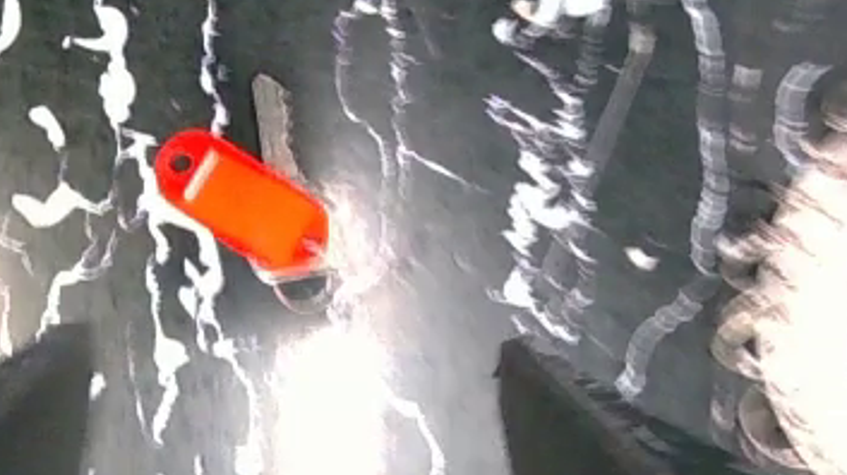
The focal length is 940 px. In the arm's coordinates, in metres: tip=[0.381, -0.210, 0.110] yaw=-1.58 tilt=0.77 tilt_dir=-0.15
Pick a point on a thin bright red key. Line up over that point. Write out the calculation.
Thin bright red key: at (269, 219)
Where the gripper would land: (254, 259)
Gap right in the picture ≈ 0.004 m
Gap up in the picture ≈ 0.010 m
Picture right, in the arm's axes = (cos(yaw), sin(yaw)) = (cos(-1.58), sin(-1.58)) = (-0.009, -1.000)
Picture up, in the arm's axes = (-sin(yaw), cos(yaw)) = (1.000, -0.009)
Move = gap right · picture right + gap up · picture up = 0.004 · (-0.009, -1.000) + 0.010 · (1.000, -0.009) = (0.010, -0.004) m
New position = tip + move = (0.381, -0.210) + (0.010, -0.004) = (0.391, -0.214) m
Length of the move = √(0.010² + (-0.004)²) = 0.011 m
Lined up before moving (within 0.02 m)? 0.011 < 0.02, so yes
